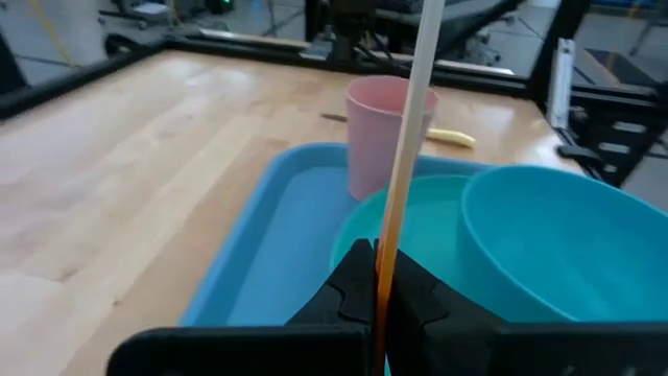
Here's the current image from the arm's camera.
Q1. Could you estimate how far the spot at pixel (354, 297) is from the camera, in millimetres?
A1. It's roughly 68 mm from the lens.

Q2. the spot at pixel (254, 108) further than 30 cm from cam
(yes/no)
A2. yes

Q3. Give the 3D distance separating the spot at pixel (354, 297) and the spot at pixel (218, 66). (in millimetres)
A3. Somewhere around 651 mm.

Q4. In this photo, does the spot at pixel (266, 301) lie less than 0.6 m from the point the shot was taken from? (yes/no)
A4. yes

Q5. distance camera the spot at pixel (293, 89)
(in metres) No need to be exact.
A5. The depth is 0.56 m.

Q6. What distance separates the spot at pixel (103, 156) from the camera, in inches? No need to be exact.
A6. It's roughly 15 in from the lens.

